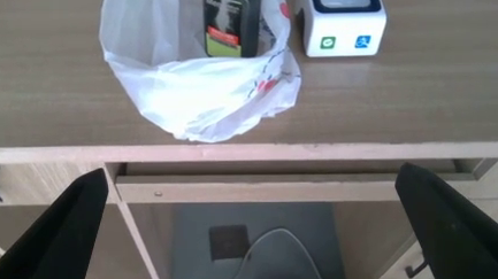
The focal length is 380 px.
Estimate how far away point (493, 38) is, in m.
0.52
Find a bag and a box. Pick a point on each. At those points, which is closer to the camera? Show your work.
Bag: at (206, 97), depth ≈ 37.0 cm
Box: at (342, 14), depth ≈ 45.0 cm
Depths: 37.0 < 45.0
Closer to the camera: bag
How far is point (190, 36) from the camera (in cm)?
50.5
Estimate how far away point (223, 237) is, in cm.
111.1
